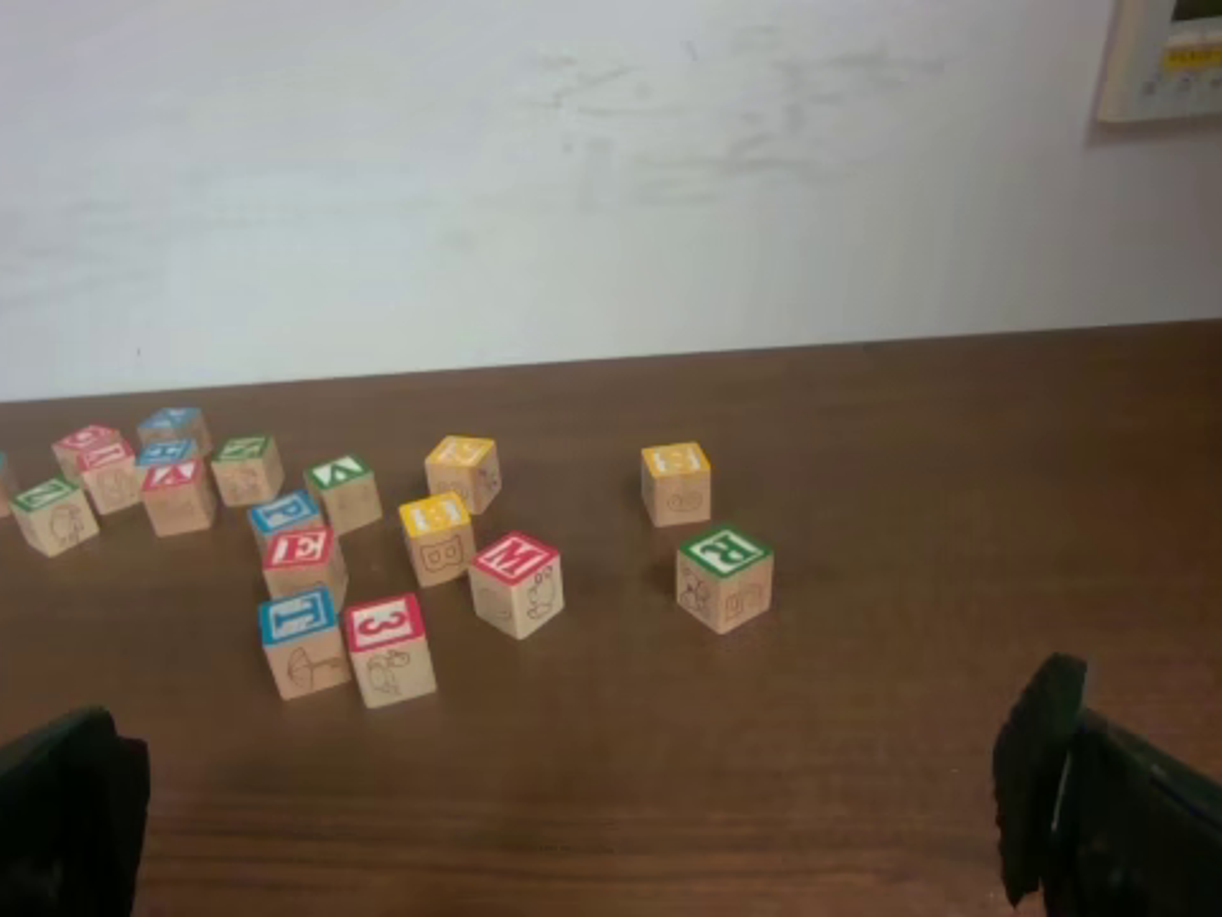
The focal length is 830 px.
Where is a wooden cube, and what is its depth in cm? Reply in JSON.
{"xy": [518, 589], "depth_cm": 35.2}
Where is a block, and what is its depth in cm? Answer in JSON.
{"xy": [393, 666], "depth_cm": 33.0}
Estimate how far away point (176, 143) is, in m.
0.562
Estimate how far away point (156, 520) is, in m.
0.465
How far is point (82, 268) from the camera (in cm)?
61.1
